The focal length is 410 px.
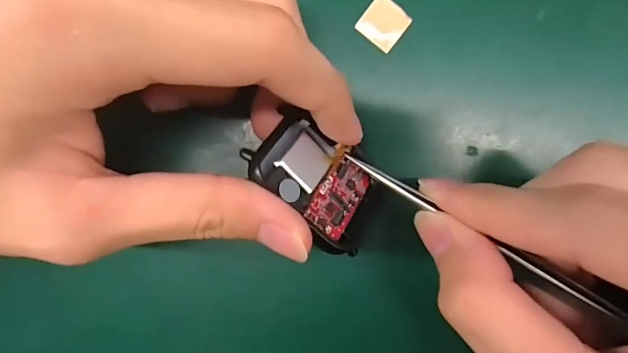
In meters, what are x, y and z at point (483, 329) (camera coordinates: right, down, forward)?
(0.044, 0.040, 0.108)

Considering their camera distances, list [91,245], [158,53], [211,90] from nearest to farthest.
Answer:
[158,53] → [91,245] → [211,90]

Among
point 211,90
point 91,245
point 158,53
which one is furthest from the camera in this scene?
point 211,90

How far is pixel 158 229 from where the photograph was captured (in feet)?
0.37

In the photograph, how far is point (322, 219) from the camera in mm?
133

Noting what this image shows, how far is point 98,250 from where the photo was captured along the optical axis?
4.35 inches

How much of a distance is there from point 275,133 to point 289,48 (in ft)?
0.12

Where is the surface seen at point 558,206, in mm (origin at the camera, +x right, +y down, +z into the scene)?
(60, 7, 102)

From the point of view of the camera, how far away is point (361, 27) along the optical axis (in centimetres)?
15.0

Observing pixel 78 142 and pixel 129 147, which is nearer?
pixel 78 142

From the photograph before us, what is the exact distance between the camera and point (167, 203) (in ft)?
0.37

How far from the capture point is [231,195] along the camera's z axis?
11.6cm

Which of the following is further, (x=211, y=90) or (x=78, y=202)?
(x=211, y=90)

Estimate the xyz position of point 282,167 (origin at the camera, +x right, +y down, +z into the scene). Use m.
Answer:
(-0.010, -0.003, 0.131)

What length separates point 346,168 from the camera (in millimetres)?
143

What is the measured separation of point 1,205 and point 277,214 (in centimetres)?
6.8

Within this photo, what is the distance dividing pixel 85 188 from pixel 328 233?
7.0 cm

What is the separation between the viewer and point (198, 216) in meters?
0.12

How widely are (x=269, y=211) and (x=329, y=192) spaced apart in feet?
0.09

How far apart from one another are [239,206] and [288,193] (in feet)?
0.06

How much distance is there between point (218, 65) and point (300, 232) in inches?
2.06

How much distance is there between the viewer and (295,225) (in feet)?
0.39

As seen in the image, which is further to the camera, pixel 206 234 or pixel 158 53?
pixel 206 234
